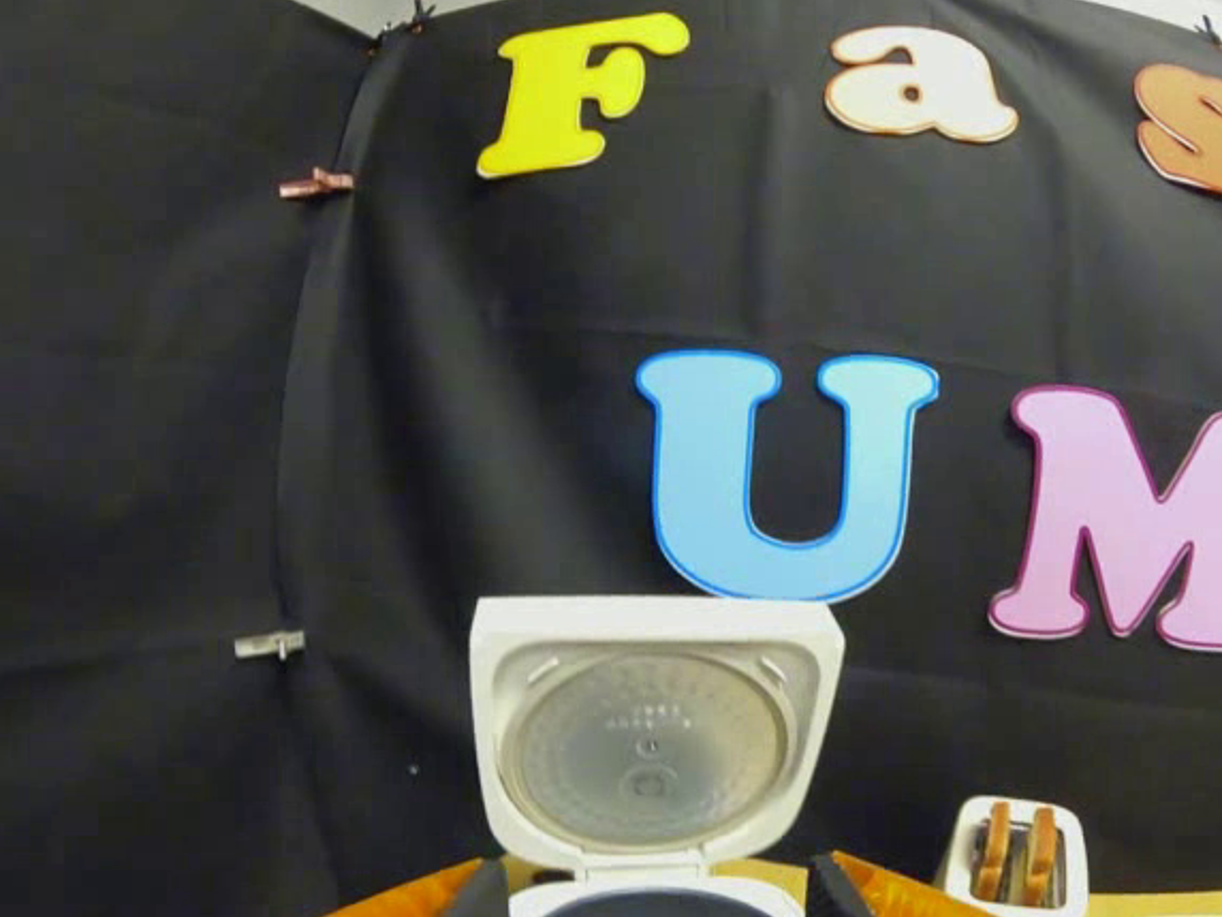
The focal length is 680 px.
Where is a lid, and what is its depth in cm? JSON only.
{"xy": [650, 697], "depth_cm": 44.2}
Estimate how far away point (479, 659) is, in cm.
40.9
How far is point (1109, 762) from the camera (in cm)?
60.3
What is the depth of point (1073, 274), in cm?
58.7
